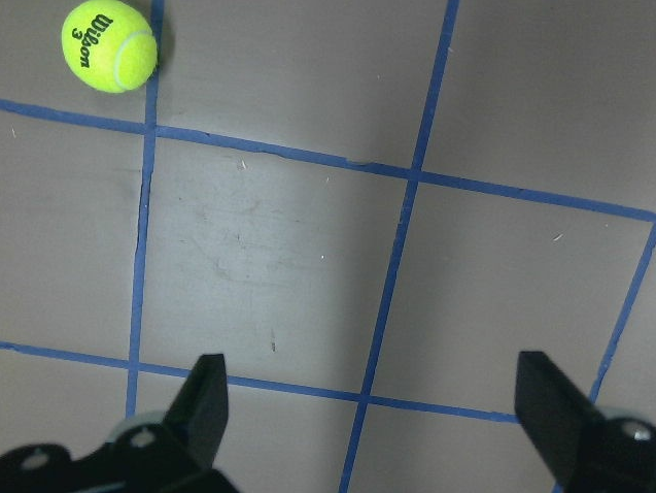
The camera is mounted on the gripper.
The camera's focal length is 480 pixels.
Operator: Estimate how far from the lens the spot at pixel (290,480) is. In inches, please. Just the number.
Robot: 21
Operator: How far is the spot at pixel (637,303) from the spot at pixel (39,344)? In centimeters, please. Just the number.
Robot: 60
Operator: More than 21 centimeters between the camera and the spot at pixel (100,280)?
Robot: Yes.
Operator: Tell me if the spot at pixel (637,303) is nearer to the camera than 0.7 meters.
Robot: Yes.
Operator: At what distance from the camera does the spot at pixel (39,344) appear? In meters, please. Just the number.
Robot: 0.49
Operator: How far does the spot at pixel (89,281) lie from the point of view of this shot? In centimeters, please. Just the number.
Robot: 47
